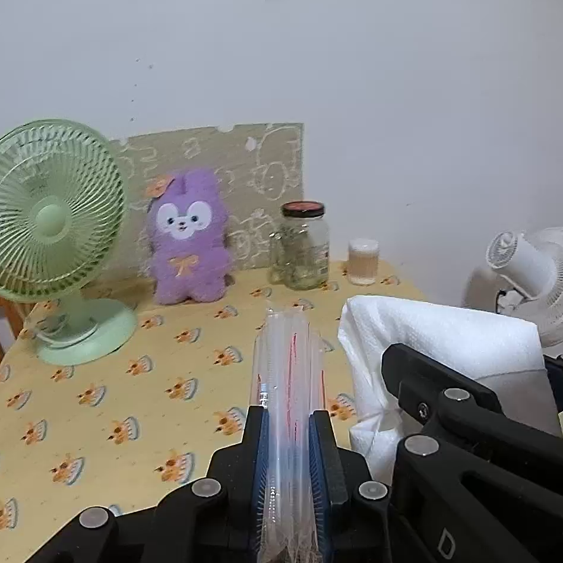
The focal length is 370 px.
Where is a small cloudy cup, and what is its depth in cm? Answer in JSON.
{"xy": [363, 261], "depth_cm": 62.2}
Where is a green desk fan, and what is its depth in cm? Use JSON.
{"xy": [42, 241], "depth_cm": 32.6}
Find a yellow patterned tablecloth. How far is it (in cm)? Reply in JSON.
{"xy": [90, 418], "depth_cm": 36.4}
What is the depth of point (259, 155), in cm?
60.6
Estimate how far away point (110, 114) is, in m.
0.504
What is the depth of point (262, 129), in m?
0.583
